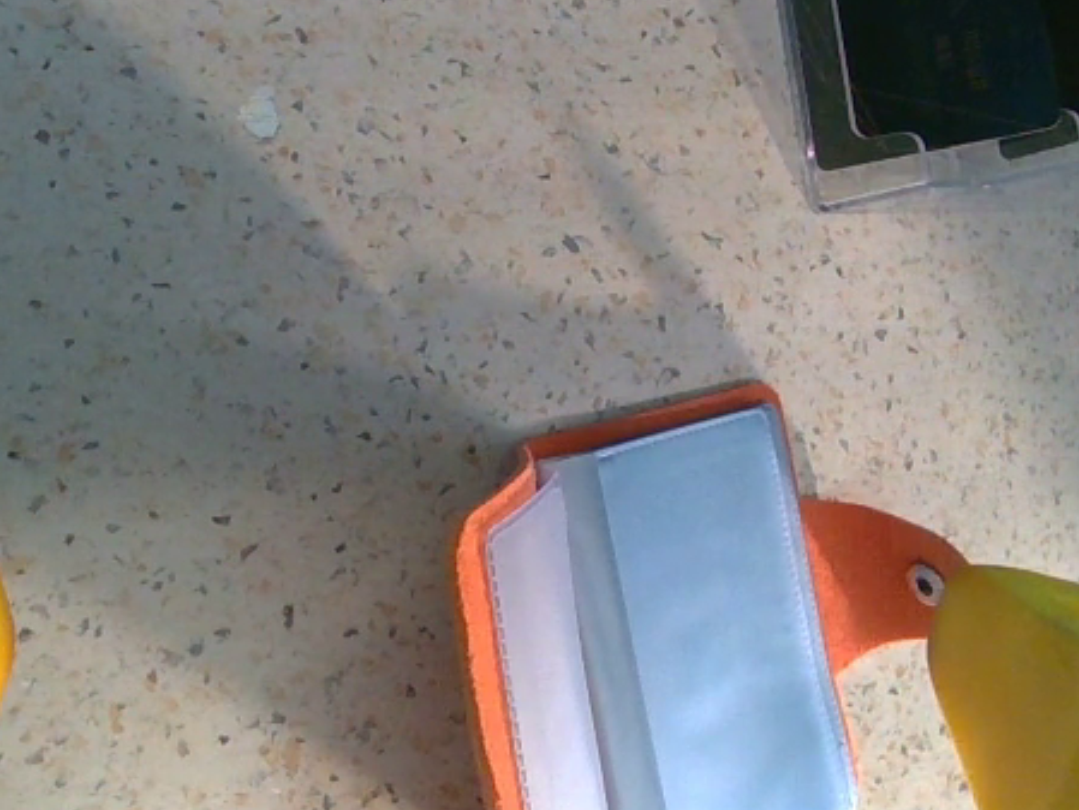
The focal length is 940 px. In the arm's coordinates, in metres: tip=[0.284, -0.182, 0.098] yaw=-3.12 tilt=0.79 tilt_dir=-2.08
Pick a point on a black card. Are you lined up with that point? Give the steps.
Black card: at (943, 27)
Spot straight below the gripper: (250, 539)
Offset right in the picture ≈ 0.153 m
Offset up in the picture ≈ 0.115 m
Picture right, in the arm's axes = (cos(yaw), sin(yaw)) = (cos(-3.12), sin(-3.12)) = (-1.000, -0.022)
Picture up, in the arm's axes = (-sin(yaw), cos(yaw)) = (0.022, -1.000)
Move = offset right * picture right + offset up * picture up = 0.153 * (-1.000, -0.022) + 0.115 * (0.022, -1.000) = (-0.150, -0.118) m
New position = tip + move = (0.284, -0.182) + (-0.150, -0.118) = (0.134, -0.300) m
Distance to move = sqrt((-0.150)^2 + (-0.118)^2) = 0.191 m
Lined up (within 0.02 m)? 0.191 >= 0.02, so no
